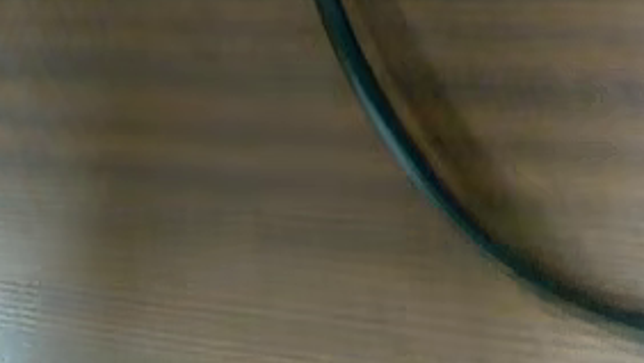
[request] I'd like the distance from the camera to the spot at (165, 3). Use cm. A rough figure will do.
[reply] 15 centimetres
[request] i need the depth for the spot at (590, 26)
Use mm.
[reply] 131 millimetres
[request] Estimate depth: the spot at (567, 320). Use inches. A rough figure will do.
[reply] 5 inches
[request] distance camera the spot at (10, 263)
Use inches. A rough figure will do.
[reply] 7 inches
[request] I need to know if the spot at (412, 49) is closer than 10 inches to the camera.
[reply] yes
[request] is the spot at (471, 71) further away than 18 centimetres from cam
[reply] no
